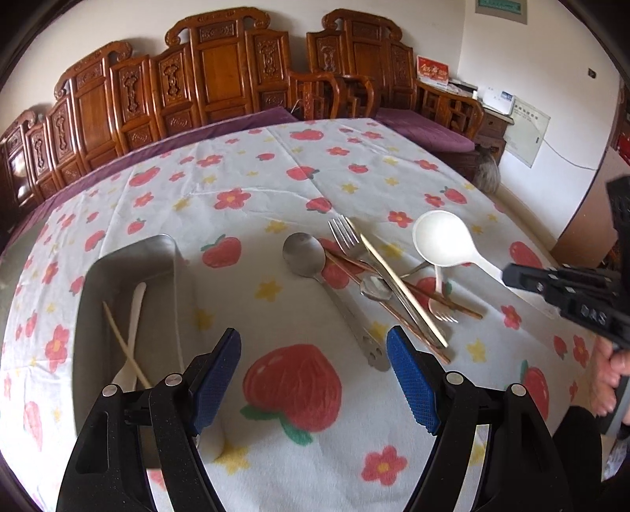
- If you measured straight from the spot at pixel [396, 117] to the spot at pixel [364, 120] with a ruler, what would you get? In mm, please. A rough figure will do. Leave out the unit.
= 535
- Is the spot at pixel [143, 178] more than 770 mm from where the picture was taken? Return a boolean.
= False
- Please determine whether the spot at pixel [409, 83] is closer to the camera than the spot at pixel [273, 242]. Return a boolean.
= False
